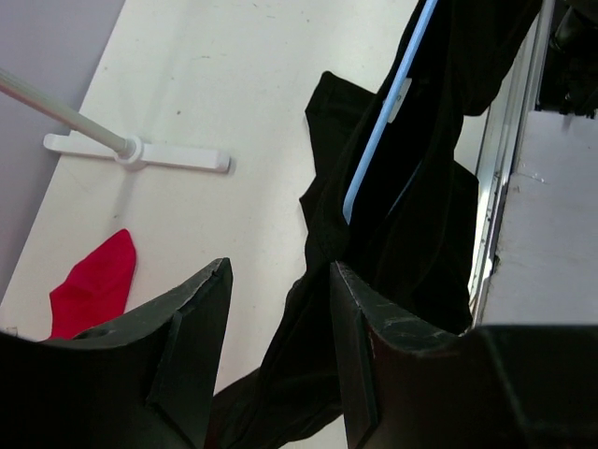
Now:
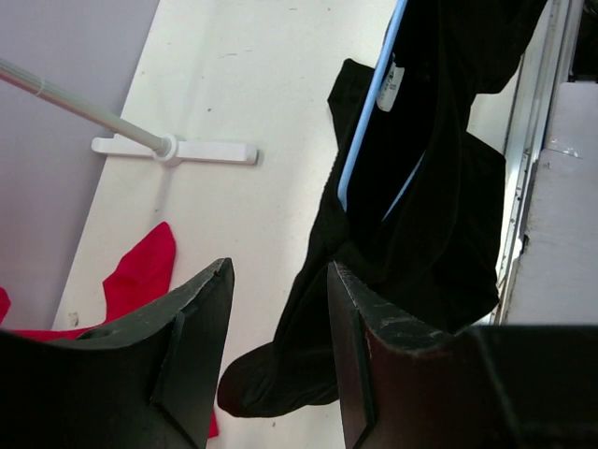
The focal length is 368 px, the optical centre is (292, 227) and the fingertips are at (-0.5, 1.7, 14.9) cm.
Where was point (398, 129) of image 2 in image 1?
[396, 143]
